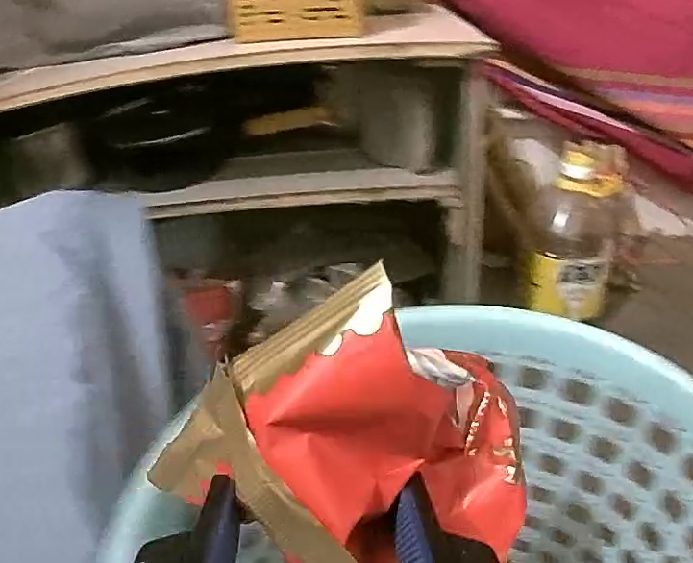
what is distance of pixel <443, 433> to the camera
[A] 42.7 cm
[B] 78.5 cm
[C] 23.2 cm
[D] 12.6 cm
[D]

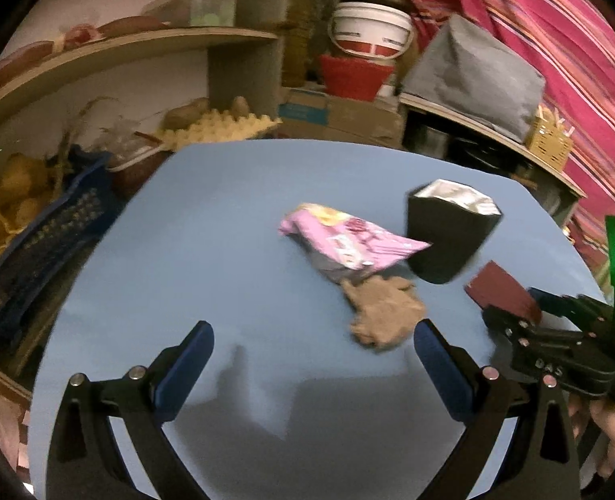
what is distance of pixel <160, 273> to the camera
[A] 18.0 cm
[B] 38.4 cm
[A]

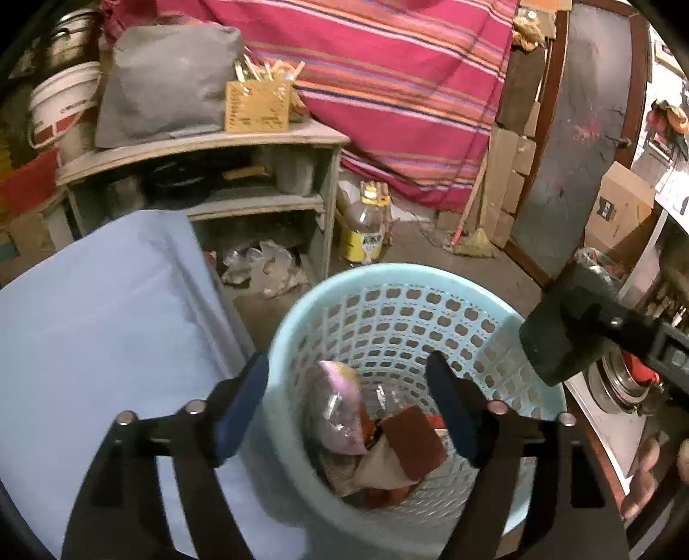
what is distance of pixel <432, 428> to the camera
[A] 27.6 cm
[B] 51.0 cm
[A]

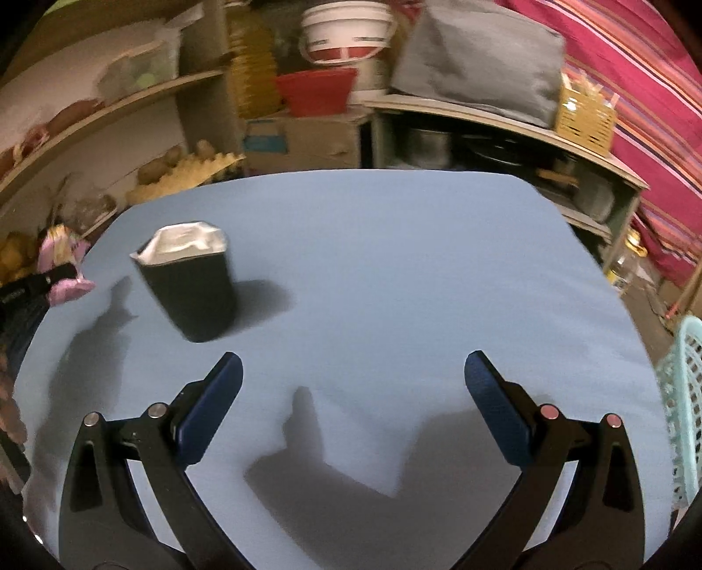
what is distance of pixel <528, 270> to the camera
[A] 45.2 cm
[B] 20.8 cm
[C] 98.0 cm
[B]

